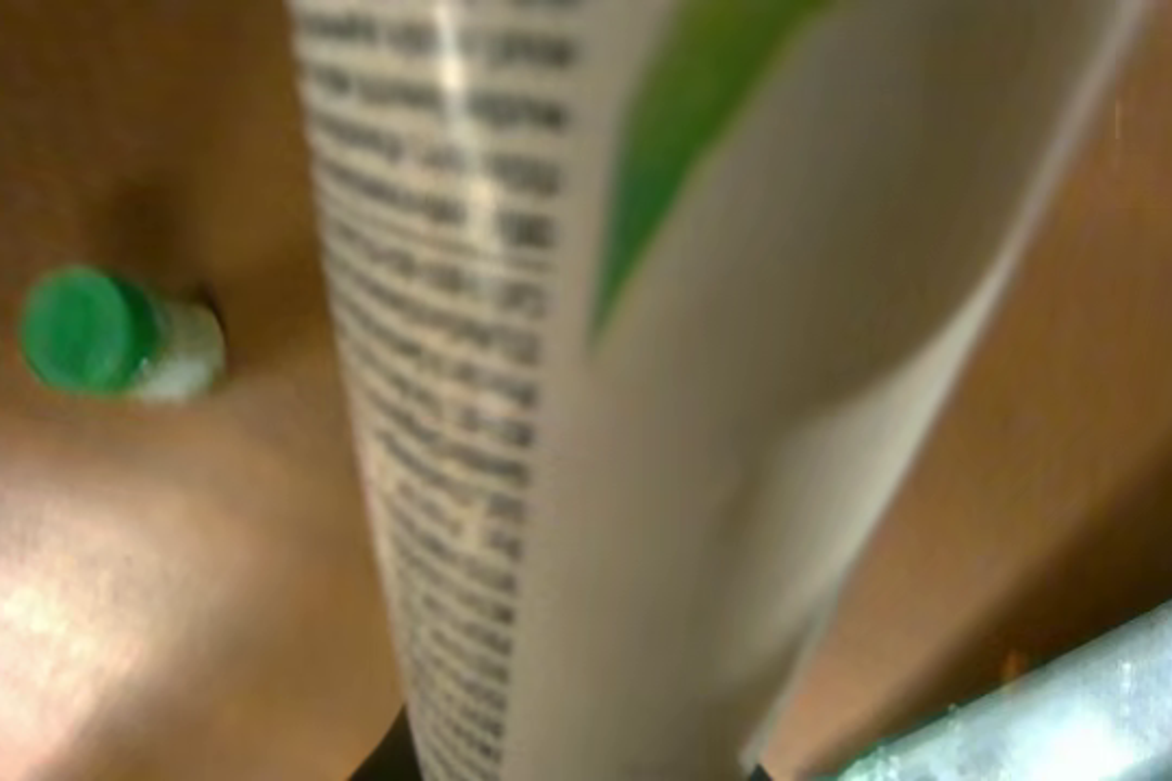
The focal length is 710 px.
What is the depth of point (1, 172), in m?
0.495
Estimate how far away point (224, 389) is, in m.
0.447
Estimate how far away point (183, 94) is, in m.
0.478
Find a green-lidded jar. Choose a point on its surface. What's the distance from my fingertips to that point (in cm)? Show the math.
Where the fingertips would meet: at (552, 646), depth ≈ 9.5 cm
Green-lidded jar: at (122, 343), depth ≈ 36.8 cm
Forward = object depth - fingertip depth = 36.8 - 9.5 = 27.3 cm
Right of the fingertips ≈ -22.6 cm
Down from the fingertips ≈ -5.8 cm
Straight-line distance = √(forward² + right² + down²) = √(27.3² + (-22.6)² + (-5.8)²) = 35.9 cm
